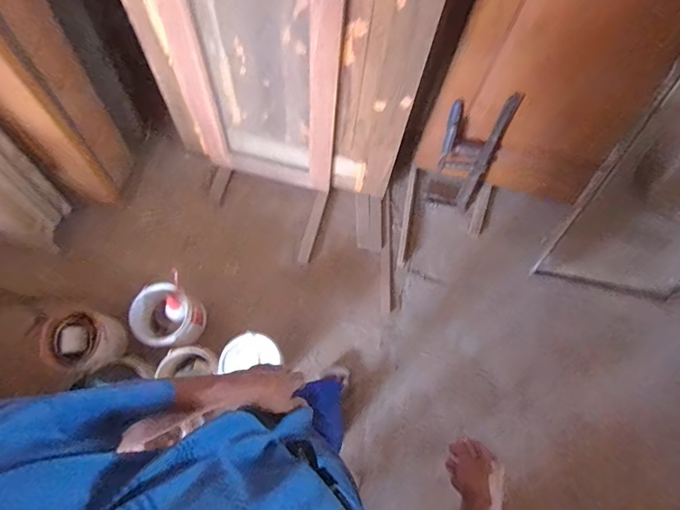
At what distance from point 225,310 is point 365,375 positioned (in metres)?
0.524

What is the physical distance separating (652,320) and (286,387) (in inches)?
56.52

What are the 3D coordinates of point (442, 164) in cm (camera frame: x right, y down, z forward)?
(35.9, -31.9, 144.3)

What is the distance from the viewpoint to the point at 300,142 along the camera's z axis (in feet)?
4.452

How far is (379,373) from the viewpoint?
1.372 metres

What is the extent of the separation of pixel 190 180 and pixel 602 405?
170.4 centimetres

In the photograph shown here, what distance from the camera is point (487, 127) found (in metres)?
1.363

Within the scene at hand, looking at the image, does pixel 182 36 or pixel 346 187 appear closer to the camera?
pixel 182 36

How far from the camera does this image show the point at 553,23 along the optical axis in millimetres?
1067

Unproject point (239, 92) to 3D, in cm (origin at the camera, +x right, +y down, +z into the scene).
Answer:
(-30.3, -48.8, 123.2)

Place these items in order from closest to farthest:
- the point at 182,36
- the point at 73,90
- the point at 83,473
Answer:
the point at 83,473 → the point at 182,36 → the point at 73,90

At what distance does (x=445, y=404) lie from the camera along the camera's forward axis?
1.310 m

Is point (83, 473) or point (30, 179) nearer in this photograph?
point (83, 473)

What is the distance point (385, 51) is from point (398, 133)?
25.8 cm

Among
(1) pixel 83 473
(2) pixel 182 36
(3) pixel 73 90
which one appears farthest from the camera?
(3) pixel 73 90

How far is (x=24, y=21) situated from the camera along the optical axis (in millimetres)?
1089

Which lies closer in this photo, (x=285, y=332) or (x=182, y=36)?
(x=182, y=36)

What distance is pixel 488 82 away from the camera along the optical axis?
49.13 inches

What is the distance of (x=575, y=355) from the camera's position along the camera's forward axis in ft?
4.904

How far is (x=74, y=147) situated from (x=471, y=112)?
132.0cm

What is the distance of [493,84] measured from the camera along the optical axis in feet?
4.124

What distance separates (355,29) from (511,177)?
0.830 m

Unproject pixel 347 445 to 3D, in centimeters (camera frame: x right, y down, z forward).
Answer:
(2.4, 59.5, 127.8)
